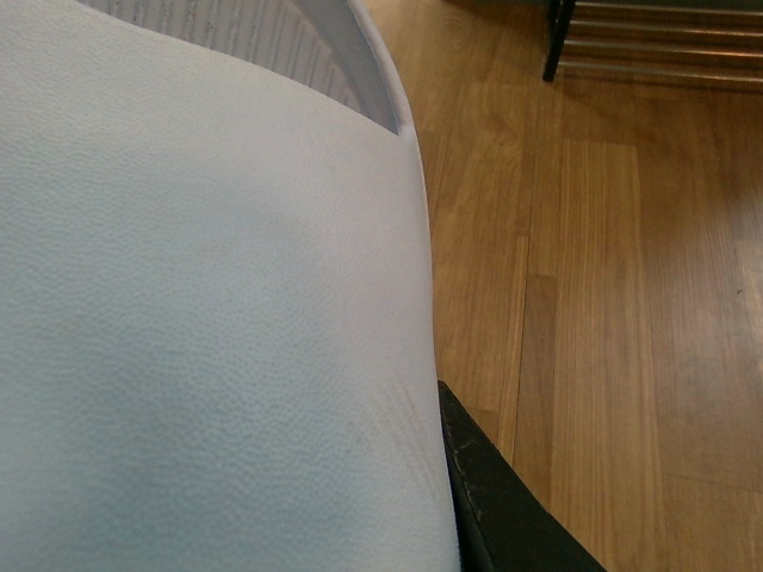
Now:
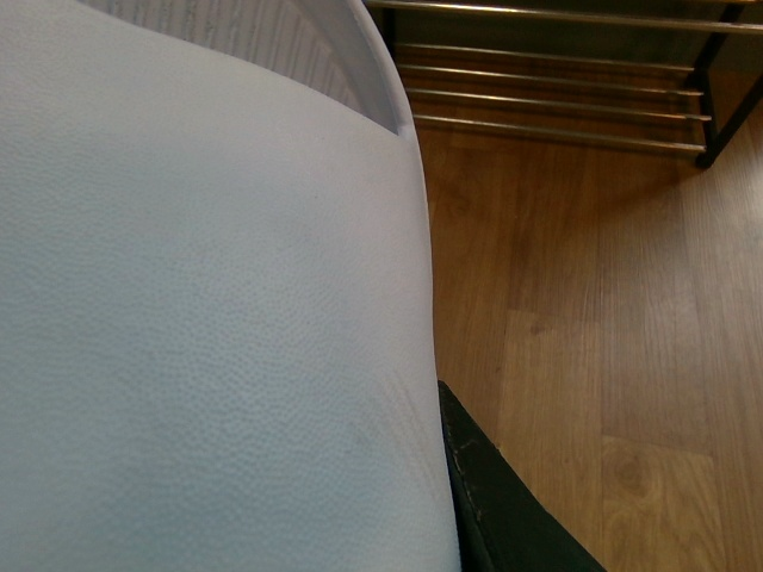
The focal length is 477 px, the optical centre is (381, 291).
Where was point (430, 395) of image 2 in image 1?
on the gripper
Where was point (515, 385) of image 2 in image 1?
[517, 385]
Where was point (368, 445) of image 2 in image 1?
moved
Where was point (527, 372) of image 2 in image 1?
[528, 372]
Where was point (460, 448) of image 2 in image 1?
on the gripper
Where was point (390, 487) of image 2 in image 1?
moved
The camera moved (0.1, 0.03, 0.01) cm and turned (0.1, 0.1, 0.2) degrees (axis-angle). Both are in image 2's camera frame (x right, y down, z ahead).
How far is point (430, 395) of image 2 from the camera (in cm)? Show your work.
Match in image 1: it moves with the camera, so can't triangulate
Depth by eye ~ 7.6 cm
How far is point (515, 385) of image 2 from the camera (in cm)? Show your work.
Match in image 1: (517, 385)
Lens distortion: small
With the camera's turn undone = (517, 385) rotated by (-0.1, -0.1, -0.2) degrees = (516, 385)
Disparity in x = 516 - 515 = 1 px, too small to triangulate
Depth by eye ~ 50.4 cm
